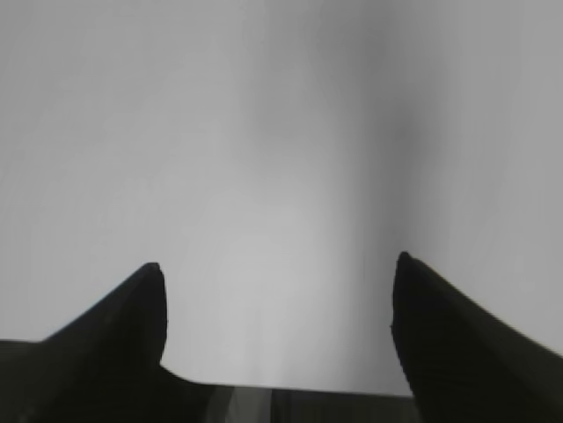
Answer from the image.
**Question:** Give me the direct distance from the surface at (421,280) to the surface at (383,349).
[A] 0.26 m
[B] 0.38 m
**Answer:** [A] 0.26 m

**Question:** Work out which of the surface at (421,280) and the surface at (383,349) is closer to the camera.
[A] the surface at (421,280)
[B] the surface at (383,349)
**Answer:** [A] the surface at (421,280)

**Question:** Is the surface at (229,267) less than 0.2 m out from the lens?
[A] Yes
[B] No
**Answer:** [B] No

**Question:** I need to know: is the surface at (21,377) over 0.1 m from the camera?
[A] Yes
[B] No
**Answer:** [B] No

